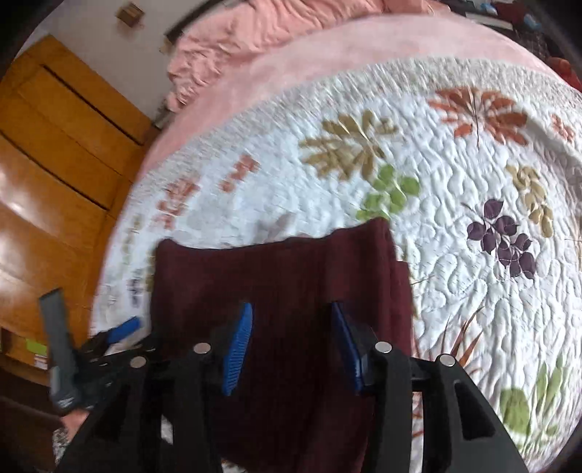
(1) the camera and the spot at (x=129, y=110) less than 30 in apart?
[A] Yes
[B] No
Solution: [B] No
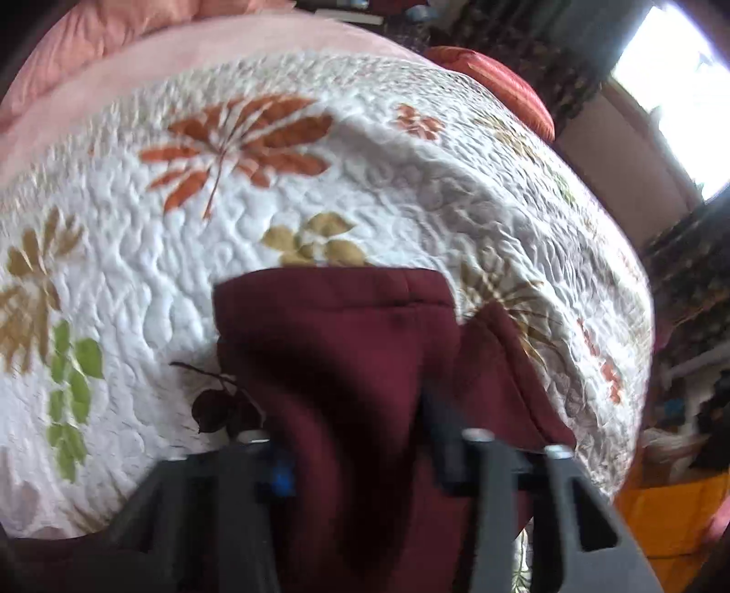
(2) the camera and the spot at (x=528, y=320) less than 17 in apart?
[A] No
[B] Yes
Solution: [B] Yes
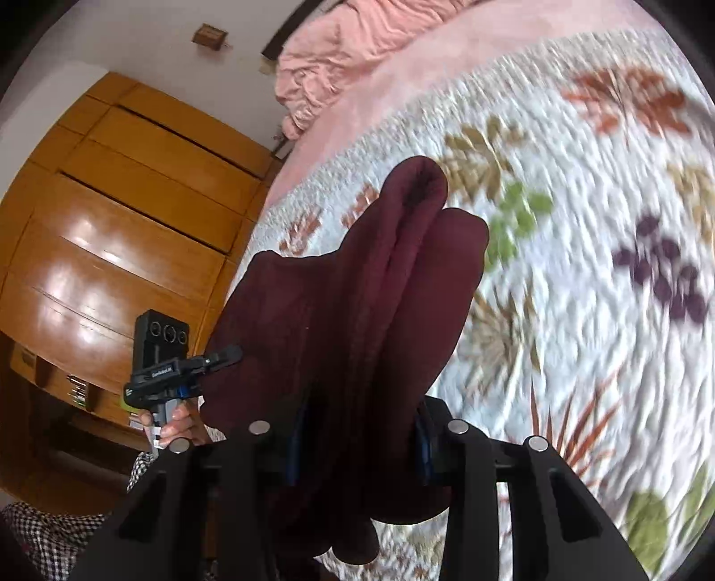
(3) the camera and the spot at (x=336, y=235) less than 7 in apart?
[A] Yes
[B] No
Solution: [B] No
